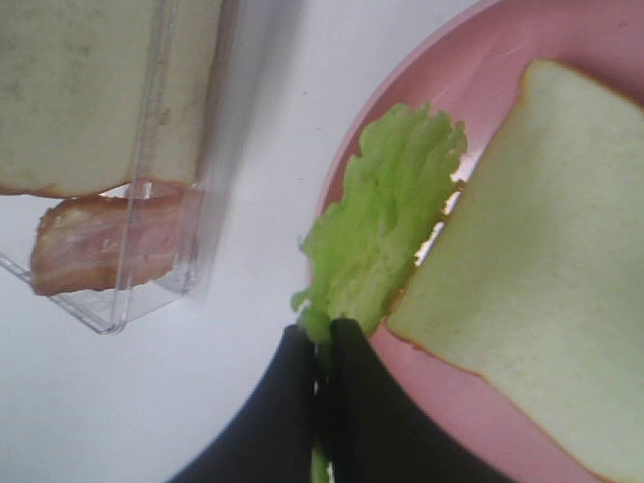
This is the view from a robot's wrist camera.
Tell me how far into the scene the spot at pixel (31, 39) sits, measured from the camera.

17.6 cm

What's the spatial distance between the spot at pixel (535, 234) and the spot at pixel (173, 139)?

16.4 cm

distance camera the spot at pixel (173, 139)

25.2 cm

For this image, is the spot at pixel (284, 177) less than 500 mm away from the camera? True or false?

true

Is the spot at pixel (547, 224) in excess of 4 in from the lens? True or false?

true

